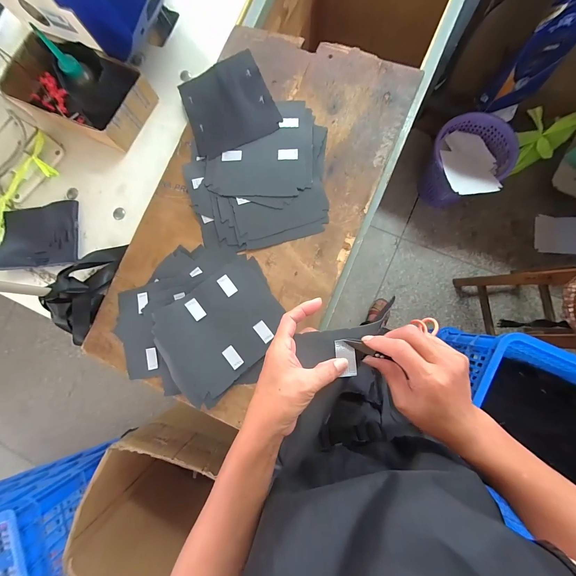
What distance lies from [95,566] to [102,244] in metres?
0.867

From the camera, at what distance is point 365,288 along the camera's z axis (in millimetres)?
1264

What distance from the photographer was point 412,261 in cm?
126.7

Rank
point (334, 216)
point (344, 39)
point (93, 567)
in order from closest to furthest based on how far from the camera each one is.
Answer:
point (334, 216) < point (93, 567) < point (344, 39)

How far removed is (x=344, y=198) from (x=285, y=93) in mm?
246

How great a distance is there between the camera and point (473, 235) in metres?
1.210

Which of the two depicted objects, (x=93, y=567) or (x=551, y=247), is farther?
(x=551, y=247)

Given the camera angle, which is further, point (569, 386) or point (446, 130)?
point (446, 130)

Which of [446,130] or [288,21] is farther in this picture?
[446,130]

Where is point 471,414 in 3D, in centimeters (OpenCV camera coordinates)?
(16.5, 11.5, 24.1)

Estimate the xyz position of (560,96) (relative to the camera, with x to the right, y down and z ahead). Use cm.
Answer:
(109.7, -76.8, 107.3)

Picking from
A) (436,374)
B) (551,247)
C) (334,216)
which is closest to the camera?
(436,374)

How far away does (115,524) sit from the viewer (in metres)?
0.801

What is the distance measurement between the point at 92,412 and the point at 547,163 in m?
2.495

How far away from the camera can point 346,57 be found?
52.9 cm

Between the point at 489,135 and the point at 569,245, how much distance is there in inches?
25.91

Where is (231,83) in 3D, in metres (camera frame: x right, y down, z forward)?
(-0.112, -0.405, 0.528)

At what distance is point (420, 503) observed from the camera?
17.5 centimetres

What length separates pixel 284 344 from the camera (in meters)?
0.259

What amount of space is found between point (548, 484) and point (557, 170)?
145.4 centimetres

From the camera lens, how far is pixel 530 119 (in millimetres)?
1125

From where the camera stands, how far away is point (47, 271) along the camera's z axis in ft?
1.816

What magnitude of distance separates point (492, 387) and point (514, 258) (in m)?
0.746
